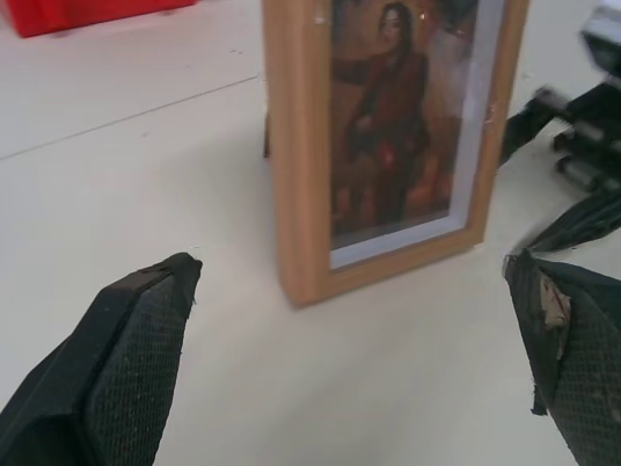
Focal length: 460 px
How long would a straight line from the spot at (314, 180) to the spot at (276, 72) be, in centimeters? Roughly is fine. 5
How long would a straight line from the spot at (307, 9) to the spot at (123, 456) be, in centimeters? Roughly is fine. 15
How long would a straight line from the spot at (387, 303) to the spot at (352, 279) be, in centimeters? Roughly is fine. 2
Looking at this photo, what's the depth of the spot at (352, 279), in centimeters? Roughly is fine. 24
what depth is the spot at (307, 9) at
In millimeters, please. 165
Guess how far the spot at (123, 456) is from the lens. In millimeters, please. 66
